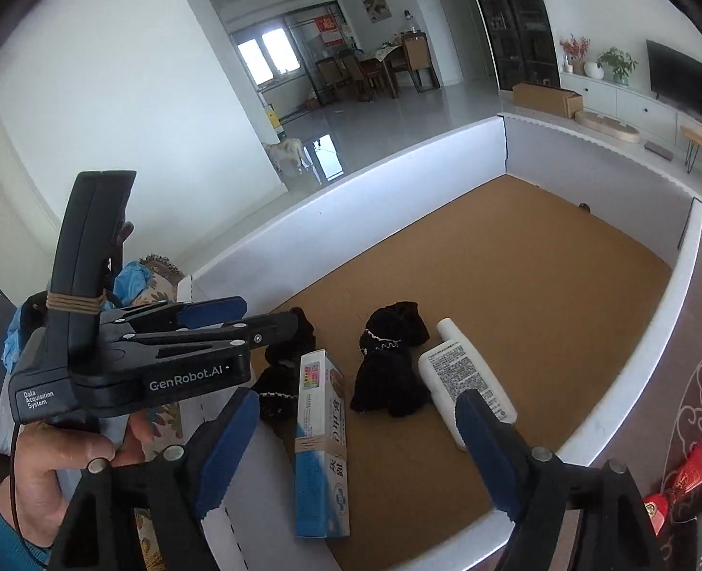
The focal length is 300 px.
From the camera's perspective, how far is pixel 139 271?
2.296 ft

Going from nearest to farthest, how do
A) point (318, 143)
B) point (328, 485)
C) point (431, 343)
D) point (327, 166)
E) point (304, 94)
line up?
point (328, 485) → point (431, 343) → point (327, 166) → point (318, 143) → point (304, 94)

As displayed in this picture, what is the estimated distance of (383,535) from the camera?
0.132 metres

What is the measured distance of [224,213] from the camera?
5.820 ft

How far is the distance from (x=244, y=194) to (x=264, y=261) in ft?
5.599

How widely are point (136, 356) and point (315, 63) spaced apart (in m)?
5.216

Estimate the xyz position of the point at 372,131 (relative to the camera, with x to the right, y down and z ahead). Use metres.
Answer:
(0.198, -1.465, 2.532)

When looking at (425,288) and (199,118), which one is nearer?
(425,288)

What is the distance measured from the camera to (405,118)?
2589 millimetres

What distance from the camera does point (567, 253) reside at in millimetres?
230

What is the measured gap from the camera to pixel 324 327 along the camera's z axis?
10.64 inches

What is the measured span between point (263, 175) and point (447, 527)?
195.7 centimetres

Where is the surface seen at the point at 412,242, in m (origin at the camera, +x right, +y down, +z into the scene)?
(0.066, -0.047, 0.311)

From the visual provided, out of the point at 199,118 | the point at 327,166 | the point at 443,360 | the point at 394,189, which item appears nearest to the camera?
the point at 443,360

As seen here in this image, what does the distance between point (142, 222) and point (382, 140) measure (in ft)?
6.297

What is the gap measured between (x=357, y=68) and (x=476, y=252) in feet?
14.476

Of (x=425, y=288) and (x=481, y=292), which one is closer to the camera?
(x=481, y=292)

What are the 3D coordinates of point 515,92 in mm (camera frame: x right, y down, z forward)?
(1514, -1864, 2026)

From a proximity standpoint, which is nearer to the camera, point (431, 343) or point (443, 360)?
point (443, 360)

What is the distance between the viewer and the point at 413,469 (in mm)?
159

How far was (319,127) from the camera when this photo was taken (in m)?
3.271

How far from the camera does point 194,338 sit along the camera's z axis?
0.113 metres

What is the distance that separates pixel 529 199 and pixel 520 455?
1.092 ft
